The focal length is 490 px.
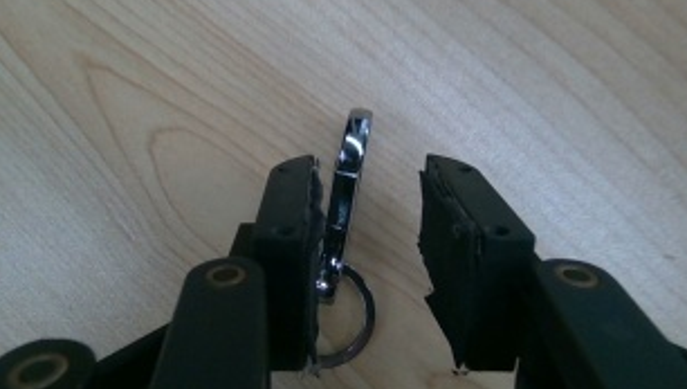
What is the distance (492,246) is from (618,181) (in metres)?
0.08

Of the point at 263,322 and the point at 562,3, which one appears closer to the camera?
the point at 263,322

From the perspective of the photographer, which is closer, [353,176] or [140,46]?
[353,176]

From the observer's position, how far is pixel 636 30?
0.14 m

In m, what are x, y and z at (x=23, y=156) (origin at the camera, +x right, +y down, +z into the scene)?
(-0.090, -0.011, 0.133)

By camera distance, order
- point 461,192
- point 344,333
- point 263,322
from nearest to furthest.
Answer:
point 263,322 < point 461,192 < point 344,333

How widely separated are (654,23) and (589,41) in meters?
0.02

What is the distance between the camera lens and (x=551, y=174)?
5.24 inches

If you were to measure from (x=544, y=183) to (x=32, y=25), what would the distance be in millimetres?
151

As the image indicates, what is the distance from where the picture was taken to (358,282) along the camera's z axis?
0.13m

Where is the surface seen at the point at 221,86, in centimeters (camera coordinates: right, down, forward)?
(-3.4, -3.0, 13.4)

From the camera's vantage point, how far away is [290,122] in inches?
5.25

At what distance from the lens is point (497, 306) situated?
7.9 cm

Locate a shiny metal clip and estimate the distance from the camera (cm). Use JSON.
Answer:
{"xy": [351, 178], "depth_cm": 10.6}

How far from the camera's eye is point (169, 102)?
0.13m

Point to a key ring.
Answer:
(362,331)

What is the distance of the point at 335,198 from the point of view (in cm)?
10.6

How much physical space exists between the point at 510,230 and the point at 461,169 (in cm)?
2.3

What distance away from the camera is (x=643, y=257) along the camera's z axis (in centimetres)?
13.2
